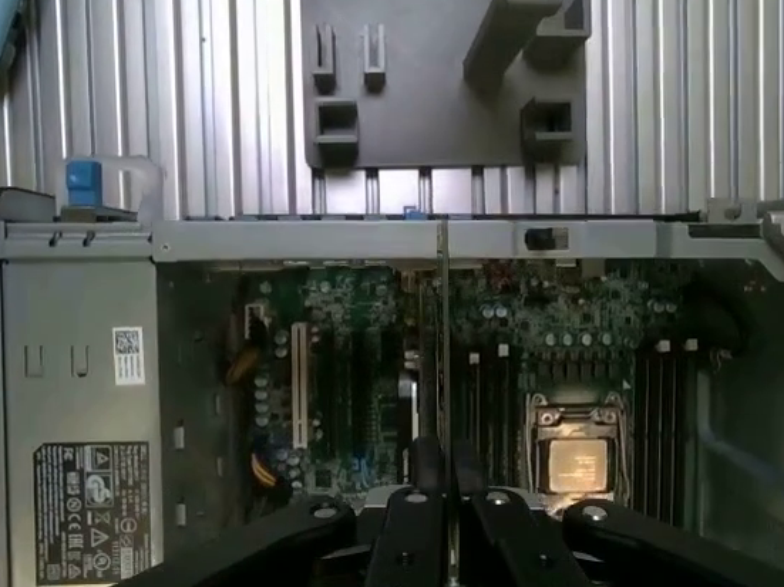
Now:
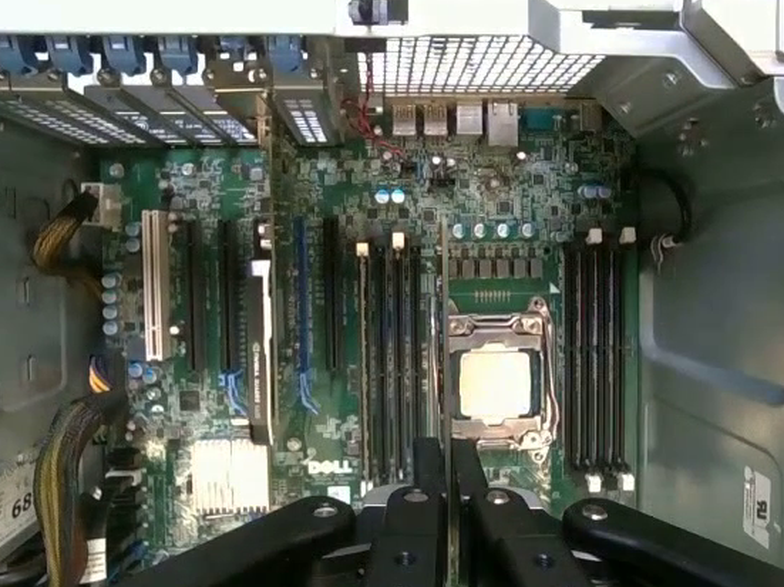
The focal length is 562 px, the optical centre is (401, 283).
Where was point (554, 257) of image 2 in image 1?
[626, 359]
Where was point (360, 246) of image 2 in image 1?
[473, 356]
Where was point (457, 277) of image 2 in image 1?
[548, 377]
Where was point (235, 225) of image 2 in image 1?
[364, 334]
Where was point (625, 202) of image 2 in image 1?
[686, 313]
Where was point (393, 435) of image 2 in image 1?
hidden
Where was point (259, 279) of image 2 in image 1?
[409, 398]
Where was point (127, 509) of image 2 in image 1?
hidden
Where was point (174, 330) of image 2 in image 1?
[316, 422]
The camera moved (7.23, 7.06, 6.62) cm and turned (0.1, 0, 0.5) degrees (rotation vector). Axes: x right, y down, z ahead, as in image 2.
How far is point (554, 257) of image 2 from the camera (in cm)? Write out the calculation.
Match in image 1: (626, 359)
Lens distortion: small
With the camera's turn undone = (626, 359) rotated by (-0.1, 0, -0.5) degrees = (627, 358)
Disparity in y = 358 − 257 = 101 px
Pixels from centre = 358 − 283 = 75 px
Depth = (focal length × move down − pixels from centre × move ahead) / disparity = (562 × 7.06 − 75 × 6.62) / 101 = (3967.72 − 496.5) / 101 = 3471.22 / 101 = 34.4 cm
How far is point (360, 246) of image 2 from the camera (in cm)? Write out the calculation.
Match in image 1: (473, 356)
Lens distortion: small
With the camera's turn undone = (473, 356) rotated by (-0.1, 0, -0.5) degrees = (474, 356)
Disparity in x = 474 − 360 = 114 px
Pixels from centre = 474 − 401 = 73 px
Depth = (focal length × move right − pixels from centre × move ahead) / disparity = (562 × 7.23 − 73 × 6.62) / 114 = (4063.26 − 483.26) / 114 = 3580 / 114 = 31.4 cm
